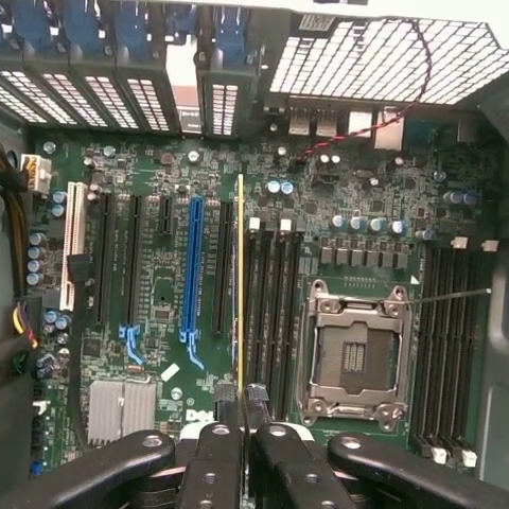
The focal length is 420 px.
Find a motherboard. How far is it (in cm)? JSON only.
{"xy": [340, 238], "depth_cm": 28.9}
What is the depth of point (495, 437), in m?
0.28
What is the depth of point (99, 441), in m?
0.29
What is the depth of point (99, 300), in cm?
28.6
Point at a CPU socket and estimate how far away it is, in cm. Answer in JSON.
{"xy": [354, 339], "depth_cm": 28.8}
